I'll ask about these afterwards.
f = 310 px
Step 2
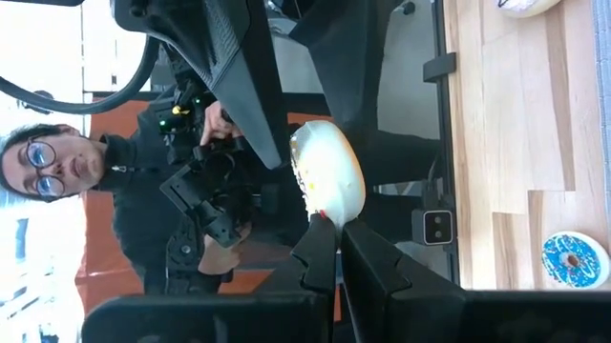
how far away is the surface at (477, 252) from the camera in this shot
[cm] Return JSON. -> {"estimate_cm": 38.1}
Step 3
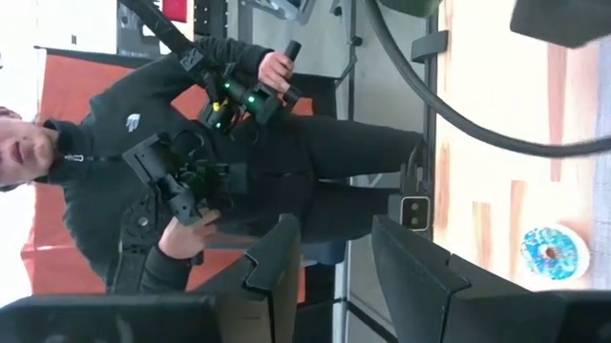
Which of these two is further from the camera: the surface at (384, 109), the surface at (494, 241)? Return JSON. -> {"estimate": "surface at (384, 109)"}
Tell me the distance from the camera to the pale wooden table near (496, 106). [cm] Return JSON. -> {"estimate_cm": 32.3}
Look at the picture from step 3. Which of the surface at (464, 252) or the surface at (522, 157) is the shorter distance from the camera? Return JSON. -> {"estimate": "surface at (522, 157)"}
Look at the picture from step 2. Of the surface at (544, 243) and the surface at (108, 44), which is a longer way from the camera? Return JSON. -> {"estimate": "surface at (108, 44)"}
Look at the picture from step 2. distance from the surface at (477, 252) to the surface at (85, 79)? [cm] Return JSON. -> {"estimate_cm": 317.8}
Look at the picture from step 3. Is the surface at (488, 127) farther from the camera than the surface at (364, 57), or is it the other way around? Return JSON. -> {"estimate": "surface at (364, 57)"}
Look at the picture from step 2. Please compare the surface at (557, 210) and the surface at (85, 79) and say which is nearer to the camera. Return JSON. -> {"estimate": "surface at (557, 210)"}
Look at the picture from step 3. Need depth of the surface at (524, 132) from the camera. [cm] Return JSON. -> {"estimate_cm": 29.7}
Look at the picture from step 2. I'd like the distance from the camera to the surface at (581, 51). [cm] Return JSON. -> {"estimate_cm": 27.0}
